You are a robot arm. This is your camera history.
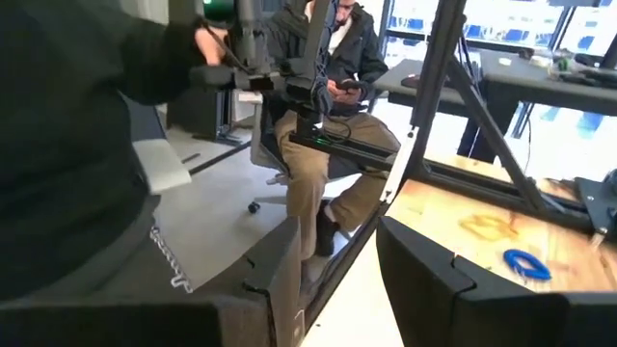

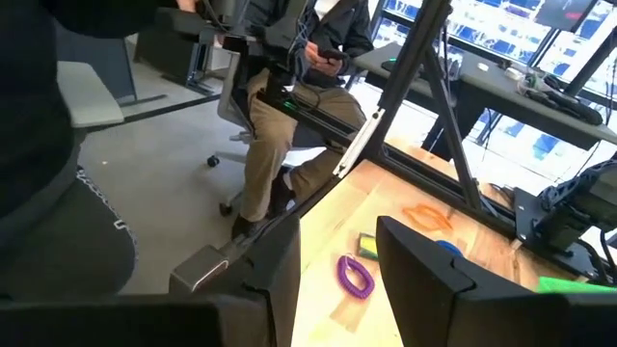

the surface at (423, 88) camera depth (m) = 1.02
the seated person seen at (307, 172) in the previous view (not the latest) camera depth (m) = 1.18
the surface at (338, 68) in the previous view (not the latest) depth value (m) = 1.37
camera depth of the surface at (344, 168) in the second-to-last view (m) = 1.37
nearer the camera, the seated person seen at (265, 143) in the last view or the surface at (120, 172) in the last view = seated person seen at (265, 143) in the last view
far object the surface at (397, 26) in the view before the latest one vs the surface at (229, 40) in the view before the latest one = surface at (397, 26) in the view before the latest one
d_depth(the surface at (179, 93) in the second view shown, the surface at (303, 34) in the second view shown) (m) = 1.74
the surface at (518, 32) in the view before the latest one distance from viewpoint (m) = 3.05
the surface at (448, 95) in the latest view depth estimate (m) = 0.55
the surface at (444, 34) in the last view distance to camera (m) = 0.52
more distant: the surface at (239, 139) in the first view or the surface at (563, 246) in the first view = surface at (239, 139) in the first view
